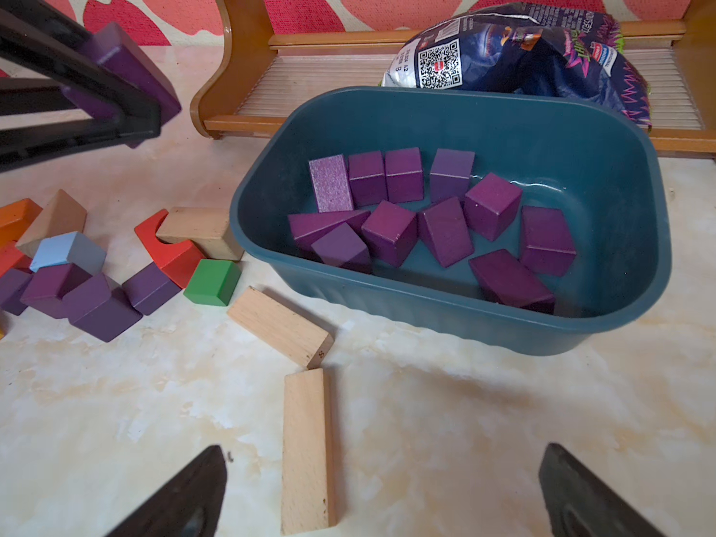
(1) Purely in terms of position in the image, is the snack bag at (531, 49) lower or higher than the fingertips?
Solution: Higher
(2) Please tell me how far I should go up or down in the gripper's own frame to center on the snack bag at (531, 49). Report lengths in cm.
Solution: Up by 12.1 cm
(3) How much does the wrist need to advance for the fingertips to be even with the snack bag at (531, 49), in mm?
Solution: 220 mm
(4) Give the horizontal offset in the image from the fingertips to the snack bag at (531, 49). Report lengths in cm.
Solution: Right by 10.9 cm
